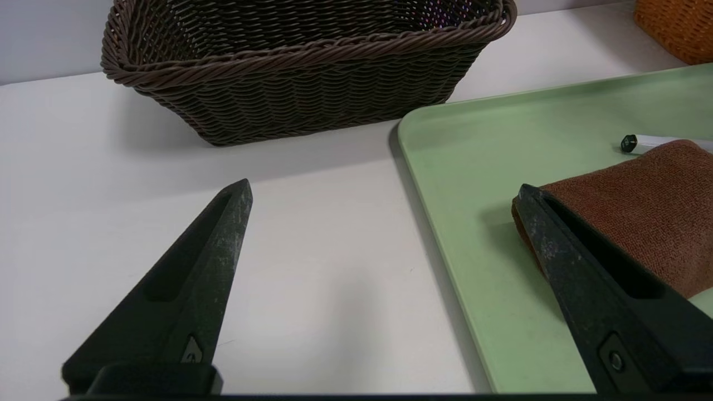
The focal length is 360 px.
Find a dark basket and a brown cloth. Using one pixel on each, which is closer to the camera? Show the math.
Dark basket: pixel (268, 68), depth ≈ 23.6 cm
Brown cloth: pixel (642, 199), depth ≈ 20.1 cm
Comparison: 20.1 < 23.6
Closer to the camera: brown cloth
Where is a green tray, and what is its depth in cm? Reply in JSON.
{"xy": [536, 138], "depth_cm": 31.5}
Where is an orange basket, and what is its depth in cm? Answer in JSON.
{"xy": [674, 20], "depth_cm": 37.1}
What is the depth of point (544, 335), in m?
0.21
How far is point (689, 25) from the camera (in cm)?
35.8
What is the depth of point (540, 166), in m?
0.29
